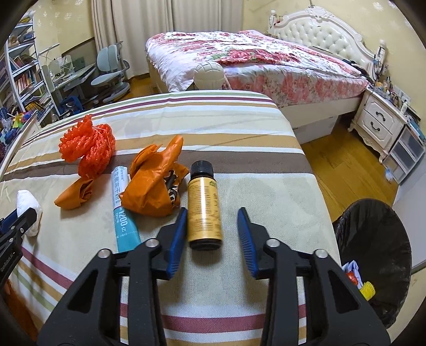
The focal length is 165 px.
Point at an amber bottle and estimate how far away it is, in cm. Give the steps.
Location: (203, 210)
Opposite edges: (187, 205), (219, 205)
Apparent span = 219 - 187 = 32 px
Physical span ≈ 2.2 cm
Depth = focal length · physical span / apparent span = 165 · 2.2 / 32 = 11.3 cm
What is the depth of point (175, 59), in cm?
53.1
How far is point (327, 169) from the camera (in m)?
0.977
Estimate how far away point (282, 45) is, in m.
1.149
